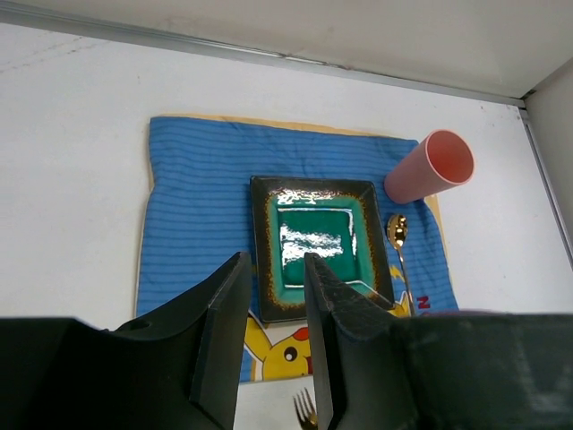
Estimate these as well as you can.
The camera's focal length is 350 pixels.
Along its longest axis, how long is the pink plastic cup near (430, 167)?
=> 5.3 in
5.7 in: is the pink plastic cup near (430, 167) wider than that?
=> no
How far into the scene is the blue striped cloth placemat near (198, 198), counting from the camera?
=> 19.3 in
Which one is farther, camera-wise: the pink plastic cup near (430, 167) or the small gold spoon near (396, 231)?
=> the small gold spoon
